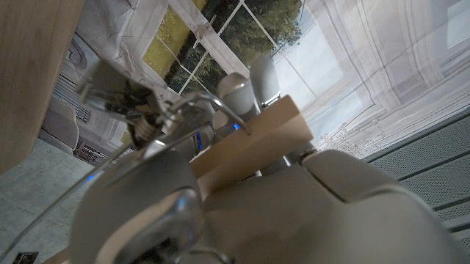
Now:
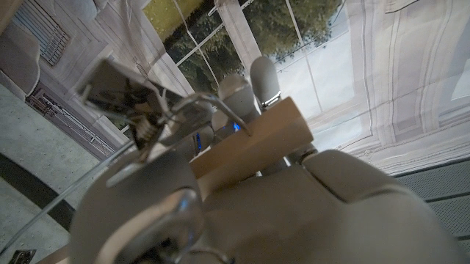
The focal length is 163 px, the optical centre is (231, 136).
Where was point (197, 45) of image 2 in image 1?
[191, 73]
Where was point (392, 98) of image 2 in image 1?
[383, 65]
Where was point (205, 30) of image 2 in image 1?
[195, 60]
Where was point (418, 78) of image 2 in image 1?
[403, 40]
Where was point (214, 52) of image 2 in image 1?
[206, 75]
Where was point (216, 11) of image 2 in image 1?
[199, 43]
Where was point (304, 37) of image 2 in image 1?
[277, 42]
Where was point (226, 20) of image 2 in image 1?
[209, 48]
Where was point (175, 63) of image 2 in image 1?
[177, 92]
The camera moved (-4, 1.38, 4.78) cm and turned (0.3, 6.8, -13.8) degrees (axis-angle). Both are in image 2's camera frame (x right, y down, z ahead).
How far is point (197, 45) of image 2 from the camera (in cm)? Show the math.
Same point in image 1: (191, 73)
Lens distortion: small, but non-square pixels can throw off triangulation
Depth ≈ 36.8 cm
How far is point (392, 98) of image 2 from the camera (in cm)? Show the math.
Same point in image 1: (383, 65)
Lens distortion: small, but non-square pixels can throw off triangulation
Depth ≈ 39.1 cm
